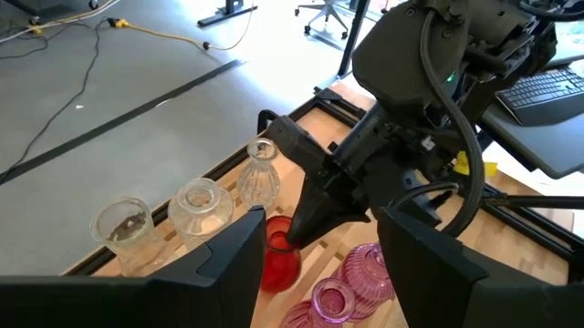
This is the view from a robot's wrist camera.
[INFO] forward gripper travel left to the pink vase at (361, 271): 14.9 cm
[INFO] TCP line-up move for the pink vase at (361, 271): Right 5.8 cm; down 14.8 cm
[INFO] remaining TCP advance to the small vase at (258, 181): 26.7 cm
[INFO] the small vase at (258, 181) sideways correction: Left 5.9 cm
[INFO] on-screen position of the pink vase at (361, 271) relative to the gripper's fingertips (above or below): Below
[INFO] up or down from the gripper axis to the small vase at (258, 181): Down
